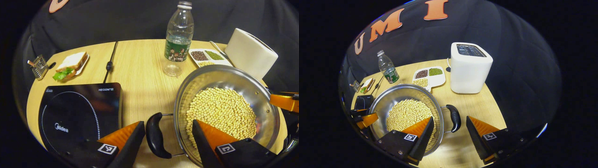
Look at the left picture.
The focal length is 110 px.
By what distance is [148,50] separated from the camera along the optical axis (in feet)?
1.289

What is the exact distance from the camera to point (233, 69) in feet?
0.645

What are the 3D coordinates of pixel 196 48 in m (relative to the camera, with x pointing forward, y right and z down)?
(0.410, 0.209, -0.187)

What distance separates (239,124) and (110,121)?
281mm

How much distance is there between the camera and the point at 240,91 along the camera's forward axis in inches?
8.16

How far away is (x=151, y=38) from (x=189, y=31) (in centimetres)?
32.2

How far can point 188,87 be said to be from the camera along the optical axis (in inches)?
7.21

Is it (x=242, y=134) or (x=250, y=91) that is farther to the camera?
(x=250, y=91)

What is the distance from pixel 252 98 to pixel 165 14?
48.6cm

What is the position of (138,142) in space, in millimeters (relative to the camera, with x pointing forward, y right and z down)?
(116, -18, 88)

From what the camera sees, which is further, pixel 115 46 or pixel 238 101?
pixel 115 46

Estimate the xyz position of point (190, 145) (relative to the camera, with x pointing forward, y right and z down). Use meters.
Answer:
(0.144, 0.067, 0.128)

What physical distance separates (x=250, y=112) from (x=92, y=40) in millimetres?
735

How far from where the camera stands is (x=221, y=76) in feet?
0.701

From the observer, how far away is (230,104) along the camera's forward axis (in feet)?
0.648

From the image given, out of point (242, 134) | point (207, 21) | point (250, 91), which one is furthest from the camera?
point (207, 21)

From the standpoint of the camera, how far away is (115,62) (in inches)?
13.52

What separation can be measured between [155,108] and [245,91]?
0.259 m

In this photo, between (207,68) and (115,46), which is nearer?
(207,68)

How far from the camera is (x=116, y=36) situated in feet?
1.465

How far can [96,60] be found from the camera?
0.355 m

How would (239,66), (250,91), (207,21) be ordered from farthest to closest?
(207,21) → (239,66) → (250,91)

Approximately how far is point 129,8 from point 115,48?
214 mm
